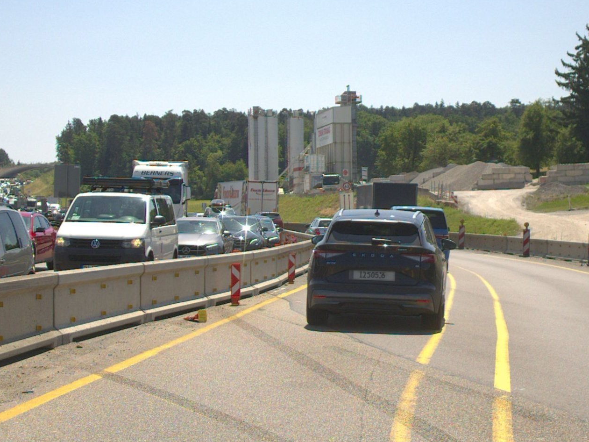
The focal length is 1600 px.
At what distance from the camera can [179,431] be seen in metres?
10.9

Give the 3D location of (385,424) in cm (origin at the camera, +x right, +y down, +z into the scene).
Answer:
(65, 146, 1155)

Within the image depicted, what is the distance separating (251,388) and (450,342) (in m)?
5.94

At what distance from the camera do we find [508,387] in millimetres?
14263

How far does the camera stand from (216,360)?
640 inches

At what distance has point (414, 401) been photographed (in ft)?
42.7

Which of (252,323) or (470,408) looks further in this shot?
(252,323)

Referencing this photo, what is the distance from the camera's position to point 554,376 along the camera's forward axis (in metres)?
15.5

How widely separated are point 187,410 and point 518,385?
353 cm

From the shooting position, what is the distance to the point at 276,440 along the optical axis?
10609 millimetres

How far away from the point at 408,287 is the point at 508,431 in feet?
29.5

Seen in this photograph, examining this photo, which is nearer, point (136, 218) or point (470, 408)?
point (470, 408)

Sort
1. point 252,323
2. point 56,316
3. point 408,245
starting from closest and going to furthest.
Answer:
point 56,316
point 408,245
point 252,323

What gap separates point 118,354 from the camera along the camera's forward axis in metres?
16.7

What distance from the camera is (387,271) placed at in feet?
66.4

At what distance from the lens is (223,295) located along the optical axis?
25.6m

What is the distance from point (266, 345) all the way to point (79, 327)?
2124 millimetres

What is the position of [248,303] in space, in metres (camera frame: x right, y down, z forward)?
(-0.76, 1.35, 26.21)

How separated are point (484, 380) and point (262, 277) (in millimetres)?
14800

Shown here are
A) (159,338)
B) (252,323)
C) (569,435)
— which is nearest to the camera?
(569,435)

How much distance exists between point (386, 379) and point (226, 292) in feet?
37.7

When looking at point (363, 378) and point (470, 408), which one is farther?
point (363, 378)

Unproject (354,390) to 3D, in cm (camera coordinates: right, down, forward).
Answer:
(51, 144, 1365)
